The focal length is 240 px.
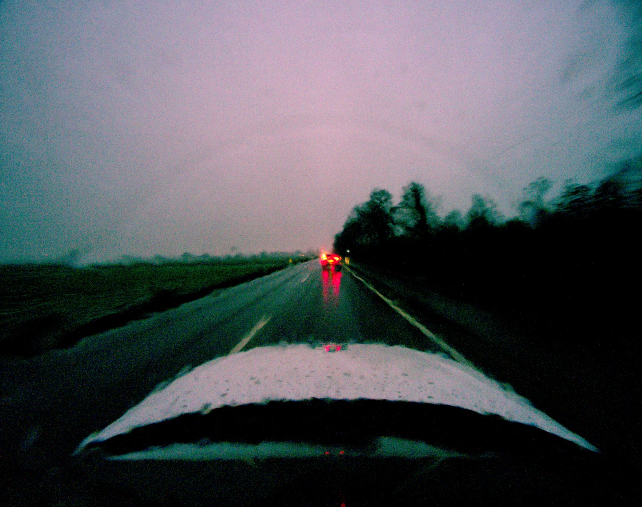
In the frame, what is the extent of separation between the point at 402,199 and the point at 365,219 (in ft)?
46.3

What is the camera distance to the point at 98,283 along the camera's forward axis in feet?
101

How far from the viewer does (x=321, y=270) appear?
23012 mm

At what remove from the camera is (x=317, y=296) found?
8.71 meters

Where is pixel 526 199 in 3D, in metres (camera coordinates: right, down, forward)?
(30.79, -7.93, 36.72)

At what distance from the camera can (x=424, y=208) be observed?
31.6 metres

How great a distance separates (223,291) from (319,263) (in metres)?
12.7

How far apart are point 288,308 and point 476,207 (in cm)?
4989

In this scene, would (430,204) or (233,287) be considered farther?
(430,204)

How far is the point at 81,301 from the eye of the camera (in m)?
15.7

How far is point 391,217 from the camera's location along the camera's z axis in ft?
145

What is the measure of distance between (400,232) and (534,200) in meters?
28.3

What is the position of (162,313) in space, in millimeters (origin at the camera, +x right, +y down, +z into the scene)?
(-4862, 1798, 7168)

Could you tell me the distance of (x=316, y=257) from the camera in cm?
2312

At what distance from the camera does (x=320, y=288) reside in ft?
34.6

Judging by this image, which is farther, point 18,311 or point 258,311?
point 18,311

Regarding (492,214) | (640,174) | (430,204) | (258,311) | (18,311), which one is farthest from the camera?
(492,214)

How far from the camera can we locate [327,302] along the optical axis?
7575 mm

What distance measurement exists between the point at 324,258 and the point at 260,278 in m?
7.69

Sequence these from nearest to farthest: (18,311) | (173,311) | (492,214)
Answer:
(173,311) → (18,311) → (492,214)

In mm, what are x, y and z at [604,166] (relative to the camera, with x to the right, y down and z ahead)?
(9937, -2987, 8547)

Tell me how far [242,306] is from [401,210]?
92.4 feet

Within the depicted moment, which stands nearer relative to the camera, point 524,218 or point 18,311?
point 524,218
